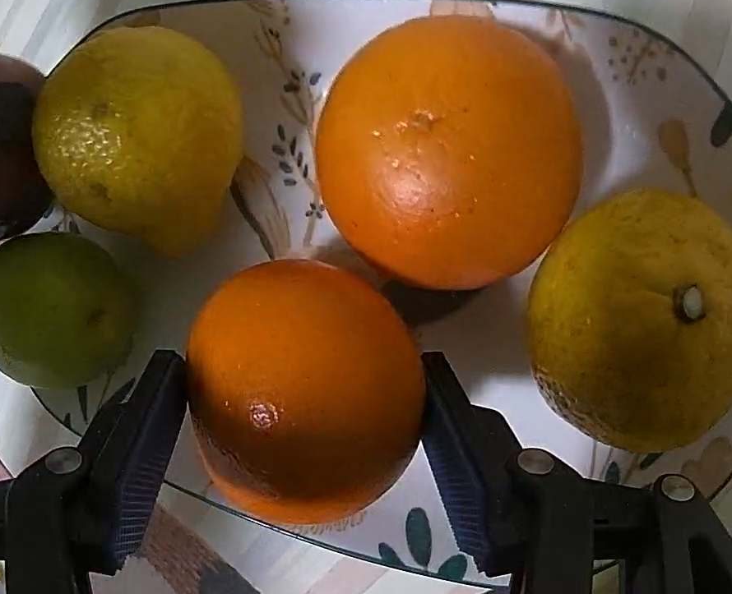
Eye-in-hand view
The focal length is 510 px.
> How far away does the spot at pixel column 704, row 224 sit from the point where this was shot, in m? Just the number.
0.085
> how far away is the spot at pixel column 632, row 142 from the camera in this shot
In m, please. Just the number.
0.122
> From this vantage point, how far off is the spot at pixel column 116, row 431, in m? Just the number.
0.079
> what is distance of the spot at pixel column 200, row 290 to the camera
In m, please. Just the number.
0.166
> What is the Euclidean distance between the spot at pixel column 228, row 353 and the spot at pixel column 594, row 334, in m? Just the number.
0.070
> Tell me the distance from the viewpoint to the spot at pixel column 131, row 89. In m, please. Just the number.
0.104
